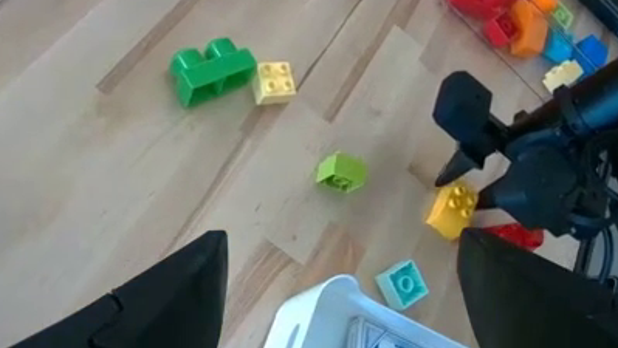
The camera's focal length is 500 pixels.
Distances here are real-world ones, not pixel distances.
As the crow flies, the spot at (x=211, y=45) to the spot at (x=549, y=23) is 0.431 m.
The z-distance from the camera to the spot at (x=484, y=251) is 0.094 m.
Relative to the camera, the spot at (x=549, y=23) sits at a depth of 0.612 m.
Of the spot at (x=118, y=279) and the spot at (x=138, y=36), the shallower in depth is the spot at (x=118, y=279).
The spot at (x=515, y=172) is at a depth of 0.403 m.
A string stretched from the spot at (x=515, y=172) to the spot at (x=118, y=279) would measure 0.313 m.
